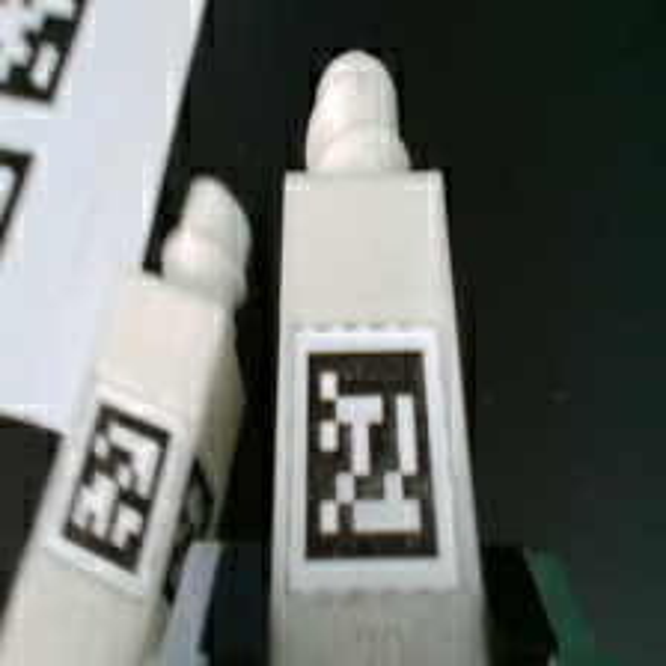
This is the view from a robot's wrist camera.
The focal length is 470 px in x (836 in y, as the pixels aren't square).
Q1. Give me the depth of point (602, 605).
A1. 14.2 centimetres

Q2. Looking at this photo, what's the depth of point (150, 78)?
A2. 20.9 centimetres

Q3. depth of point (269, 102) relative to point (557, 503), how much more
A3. 5.4 centimetres

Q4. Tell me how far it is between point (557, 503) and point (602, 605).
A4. 2.0 centimetres

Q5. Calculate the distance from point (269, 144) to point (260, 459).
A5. 8.0 centimetres

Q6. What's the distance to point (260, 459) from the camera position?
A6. 15.5 centimetres

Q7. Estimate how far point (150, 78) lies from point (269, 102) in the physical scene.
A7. 5.4 centimetres

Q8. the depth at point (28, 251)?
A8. 17.8 centimetres

